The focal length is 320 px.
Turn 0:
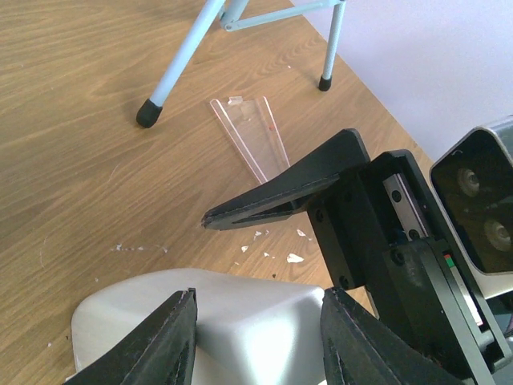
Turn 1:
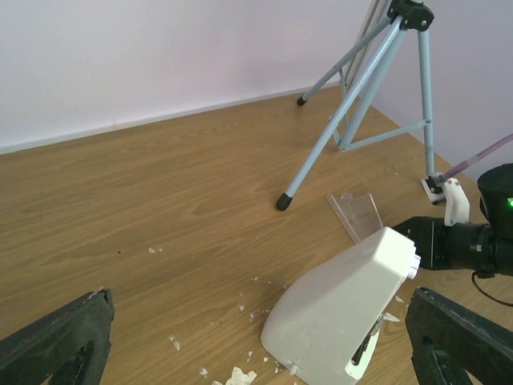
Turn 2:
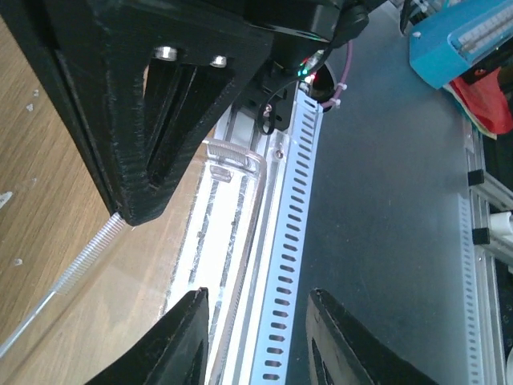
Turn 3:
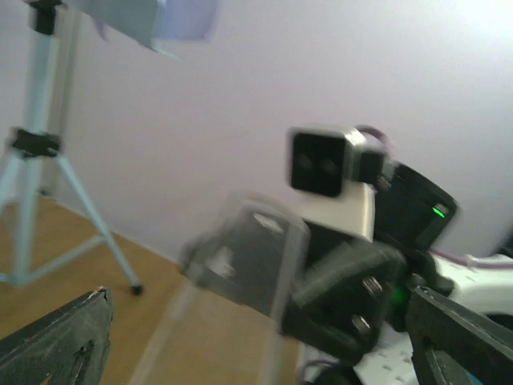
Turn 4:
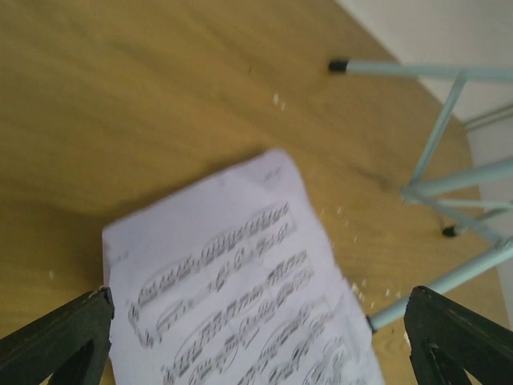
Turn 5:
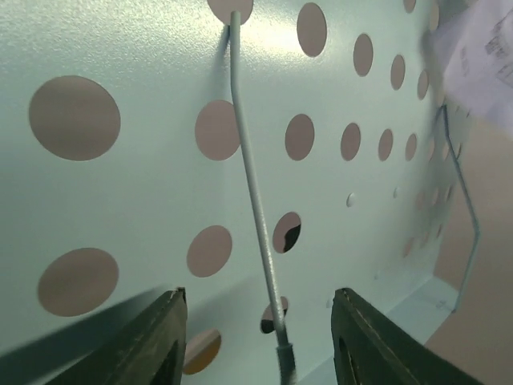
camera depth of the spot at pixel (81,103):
7.1 centimeters
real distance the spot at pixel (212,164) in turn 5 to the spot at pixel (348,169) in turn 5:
9.0 centimeters
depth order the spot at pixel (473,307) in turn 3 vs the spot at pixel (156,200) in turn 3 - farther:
the spot at pixel (156,200) in turn 3
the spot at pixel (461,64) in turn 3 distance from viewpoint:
53.0 centimeters
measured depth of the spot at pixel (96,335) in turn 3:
8.6 centimeters
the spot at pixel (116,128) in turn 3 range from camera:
70.7 centimeters
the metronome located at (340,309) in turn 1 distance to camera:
25.4 centimeters
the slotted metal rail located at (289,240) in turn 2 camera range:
33.1 centimeters
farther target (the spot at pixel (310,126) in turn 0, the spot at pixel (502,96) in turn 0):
the spot at pixel (502,96) in turn 0
